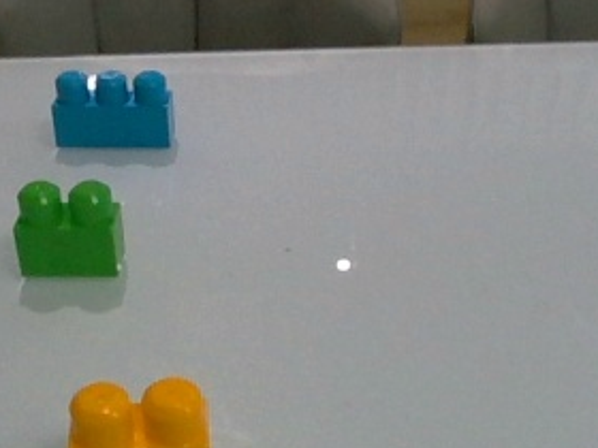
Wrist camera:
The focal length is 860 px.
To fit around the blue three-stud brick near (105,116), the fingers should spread 2.4 inches.
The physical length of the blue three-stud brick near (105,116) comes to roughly 3.9 inches.
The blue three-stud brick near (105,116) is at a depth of 27.4 inches.
